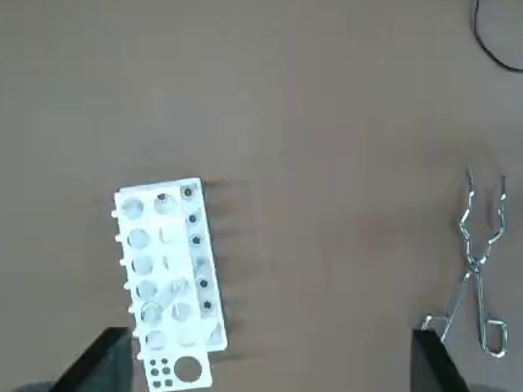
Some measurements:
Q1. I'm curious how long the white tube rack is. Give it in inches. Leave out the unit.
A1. 9.0

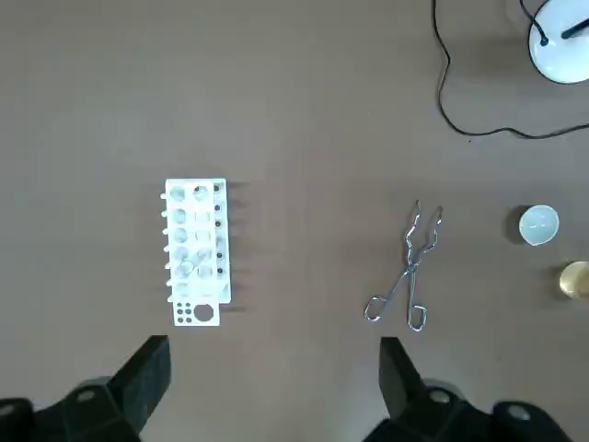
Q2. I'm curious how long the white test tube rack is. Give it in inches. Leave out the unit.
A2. 8.8

